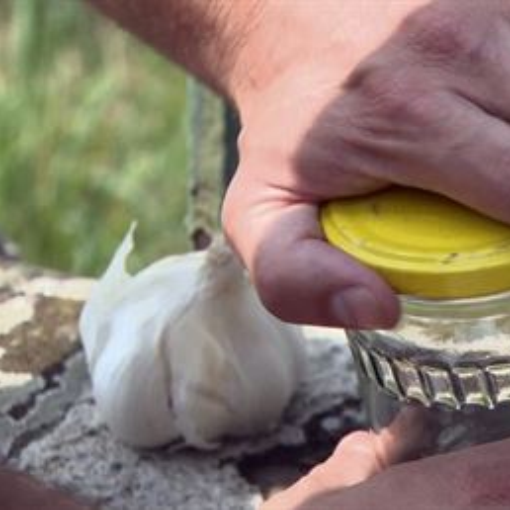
**Question:** How wide should I open the fingers to get around the garlic bulb (centimeters)?
**Answer:** 6.4 cm

**Question:** From the camera, how far is the yellow plastic lid located at (437, 246) (centimeters)?
**Answer:** 71.3 cm

